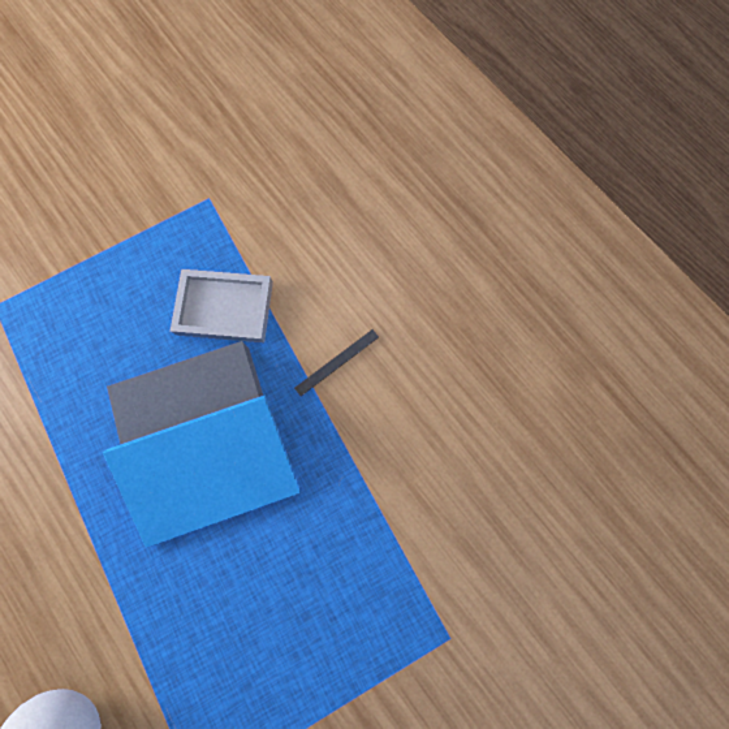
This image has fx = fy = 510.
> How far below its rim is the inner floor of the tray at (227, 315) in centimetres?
0.9 cm
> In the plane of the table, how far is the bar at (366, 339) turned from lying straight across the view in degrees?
38 degrees
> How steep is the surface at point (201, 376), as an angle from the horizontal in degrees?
0 degrees
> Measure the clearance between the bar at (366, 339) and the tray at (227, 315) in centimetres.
5.5 cm
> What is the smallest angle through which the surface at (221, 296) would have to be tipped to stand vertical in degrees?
90 degrees
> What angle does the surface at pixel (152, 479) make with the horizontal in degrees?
24 degrees
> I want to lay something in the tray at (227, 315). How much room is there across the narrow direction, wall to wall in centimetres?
5.1 cm
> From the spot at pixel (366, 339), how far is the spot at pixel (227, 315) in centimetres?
14.0 cm
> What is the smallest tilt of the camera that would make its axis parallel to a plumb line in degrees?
13 degrees
